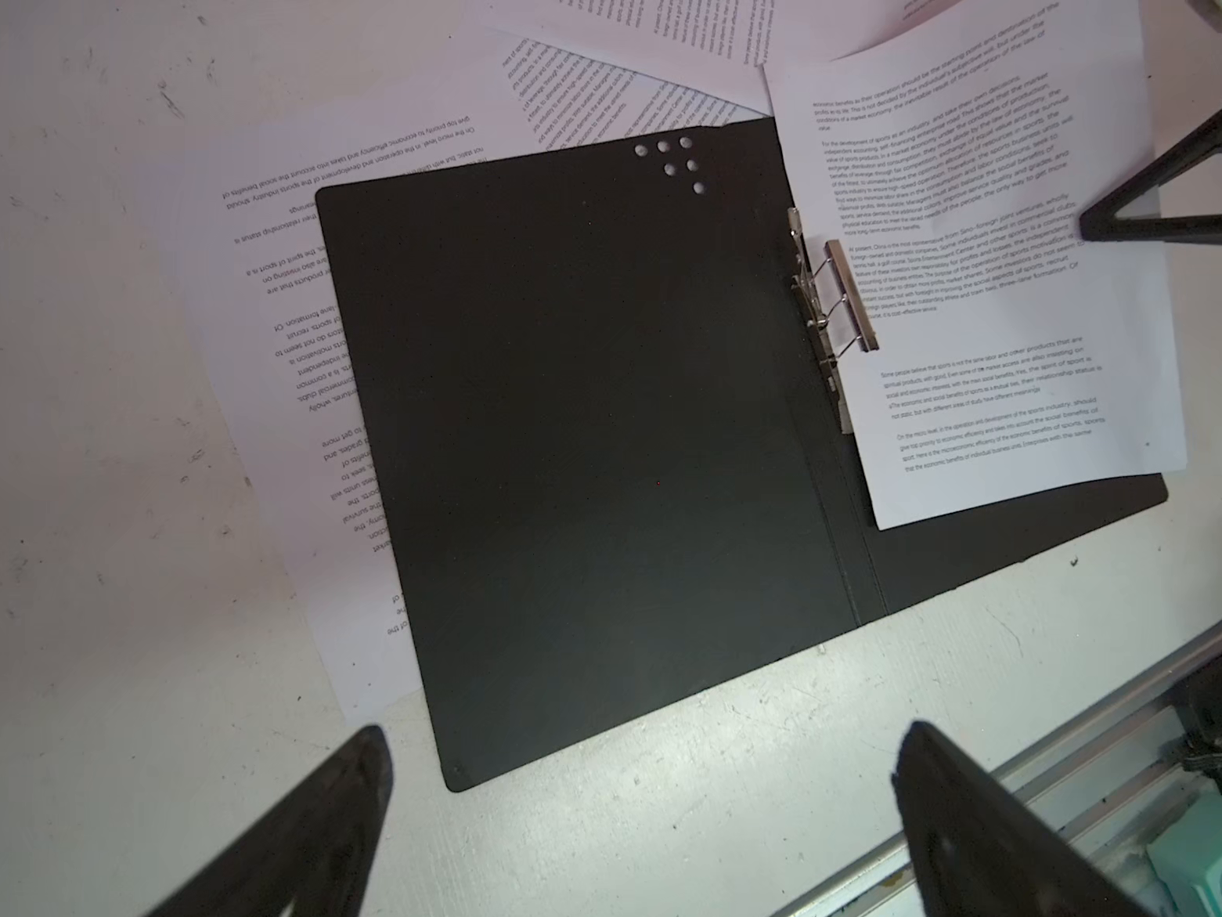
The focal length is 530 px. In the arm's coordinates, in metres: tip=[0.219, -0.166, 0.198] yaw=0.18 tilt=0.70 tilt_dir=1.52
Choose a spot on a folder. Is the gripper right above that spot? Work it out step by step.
Folder: pixel (637, 539)
Spot straight below the gripper: (565, 649)
Gap right in the image ~ 0.038 m
Gap up in the image ~ 0.053 m
Image right, in the arm's axes = (cos(yaw), sin(yaw)) = (cos(0.18), sin(0.18)) = (0.984, 0.179)
Image up, in the arm's axes = (-sin(yaw), cos(yaw)) = (-0.179, 0.984)
Move = gap right * image right + gap up * image up = 0.038 * (0.984, 0.179) + 0.053 * (-0.179, 0.984) = (0.028, 0.059) m
Goal = tip + move = (0.219, -0.166) + (0.028, 0.059) = (0.247, -0.107) m
Length of the move = sqrt(0.028**2 + 0.059**2) = 0.065 m
Lined up (within 0.02 m)? 0.065 >= 0.02, so no
